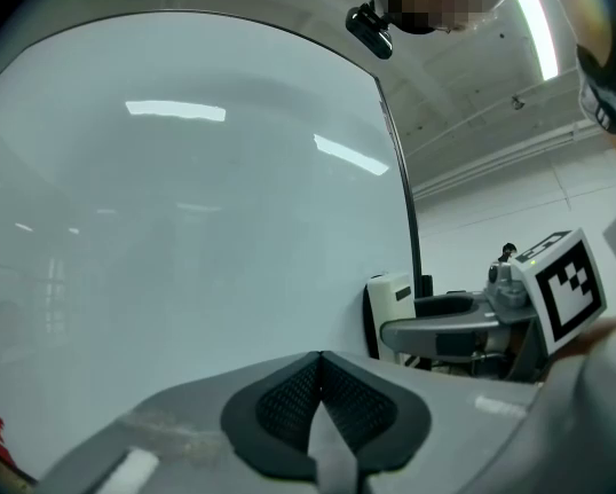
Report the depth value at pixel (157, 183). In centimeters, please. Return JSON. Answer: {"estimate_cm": 12.2}
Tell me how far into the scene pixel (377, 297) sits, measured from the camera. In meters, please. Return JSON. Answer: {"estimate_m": 0.154}
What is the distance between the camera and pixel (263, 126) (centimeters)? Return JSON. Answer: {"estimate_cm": 18.2}
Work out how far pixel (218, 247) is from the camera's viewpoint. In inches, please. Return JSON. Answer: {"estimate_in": 5.3}
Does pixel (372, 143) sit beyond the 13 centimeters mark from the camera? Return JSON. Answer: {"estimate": true}
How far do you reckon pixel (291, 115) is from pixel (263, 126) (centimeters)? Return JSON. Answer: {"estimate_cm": 5.1}
